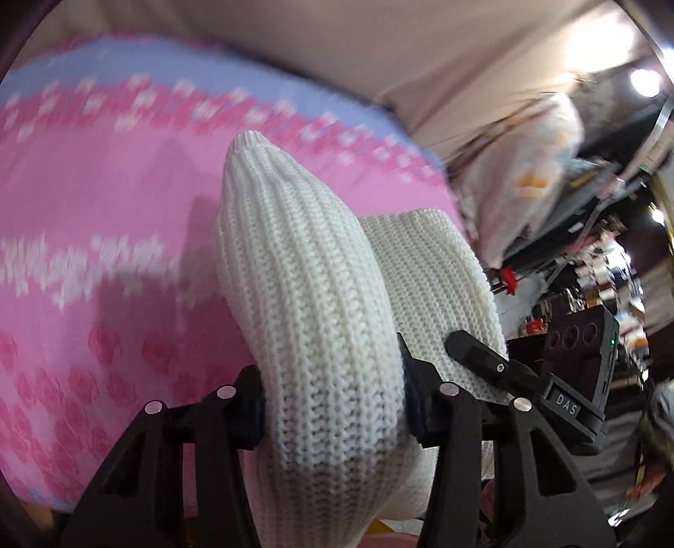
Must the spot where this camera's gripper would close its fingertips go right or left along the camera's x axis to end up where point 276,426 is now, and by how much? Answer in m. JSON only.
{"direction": "left", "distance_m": 0.019}

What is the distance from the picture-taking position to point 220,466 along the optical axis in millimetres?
47

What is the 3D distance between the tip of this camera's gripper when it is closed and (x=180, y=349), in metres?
0.169

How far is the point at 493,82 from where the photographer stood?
450mm

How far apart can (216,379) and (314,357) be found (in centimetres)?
19.2

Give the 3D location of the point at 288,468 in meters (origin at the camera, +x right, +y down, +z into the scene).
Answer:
(-0.016, 0.063, 0.067)

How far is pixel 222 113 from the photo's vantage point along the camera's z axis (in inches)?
12.86

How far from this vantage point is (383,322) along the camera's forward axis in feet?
0.298

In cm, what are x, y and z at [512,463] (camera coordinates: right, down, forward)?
(4.8, 5.1, 4.5)

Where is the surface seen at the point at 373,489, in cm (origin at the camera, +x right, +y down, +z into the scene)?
(1.3, 7.6, 6.9)

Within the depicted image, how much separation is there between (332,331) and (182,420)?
0.059m

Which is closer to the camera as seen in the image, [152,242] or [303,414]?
[303,414]

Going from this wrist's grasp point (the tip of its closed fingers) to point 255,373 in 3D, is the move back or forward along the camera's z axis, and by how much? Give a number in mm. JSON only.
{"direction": "back", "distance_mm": 44}

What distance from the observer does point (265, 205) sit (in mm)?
100

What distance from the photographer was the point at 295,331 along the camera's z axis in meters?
0.081

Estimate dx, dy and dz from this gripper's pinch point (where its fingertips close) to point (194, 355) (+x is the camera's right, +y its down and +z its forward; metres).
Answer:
(-0.135, 0.040, 0.083)

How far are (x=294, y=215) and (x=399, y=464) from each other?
0.102 metres

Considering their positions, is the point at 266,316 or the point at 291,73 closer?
the point at 266,316

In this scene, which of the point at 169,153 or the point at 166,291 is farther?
the point at 169,153

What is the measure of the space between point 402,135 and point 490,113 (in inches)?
11.87

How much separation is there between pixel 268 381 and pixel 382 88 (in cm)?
68.9

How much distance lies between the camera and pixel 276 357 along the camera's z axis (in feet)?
0.262

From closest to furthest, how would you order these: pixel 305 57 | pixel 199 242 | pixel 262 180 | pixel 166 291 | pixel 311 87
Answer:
1. pixel 262 180
2. pixel 166 291
3. pixel 199 242
4. pixel 305 57
5. pixel 311 87

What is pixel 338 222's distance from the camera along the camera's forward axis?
10.2 centimetres

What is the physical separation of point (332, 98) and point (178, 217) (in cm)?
48.4

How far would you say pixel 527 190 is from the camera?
60.4 centimetres

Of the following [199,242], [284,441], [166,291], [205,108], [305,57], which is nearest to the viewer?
[284,441]
